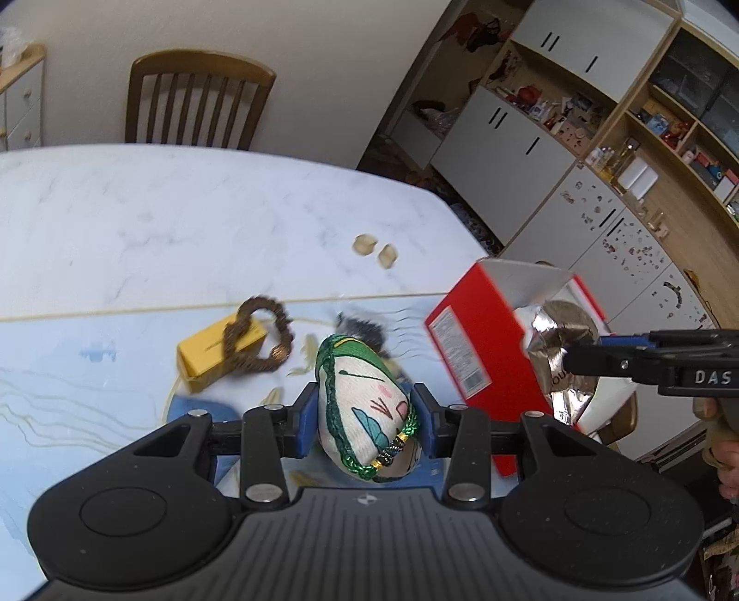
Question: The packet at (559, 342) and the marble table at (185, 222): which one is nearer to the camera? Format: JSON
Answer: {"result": "packet"}

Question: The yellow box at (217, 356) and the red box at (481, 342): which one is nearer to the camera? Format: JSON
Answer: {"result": "yellow box"}

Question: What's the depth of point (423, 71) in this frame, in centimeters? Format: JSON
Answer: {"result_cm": 251.4}

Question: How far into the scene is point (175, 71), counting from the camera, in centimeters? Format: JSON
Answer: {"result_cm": 70.6}

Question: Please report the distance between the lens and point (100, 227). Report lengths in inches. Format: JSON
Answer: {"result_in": 11.1}

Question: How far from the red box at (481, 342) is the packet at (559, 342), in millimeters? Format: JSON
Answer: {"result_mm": 177}

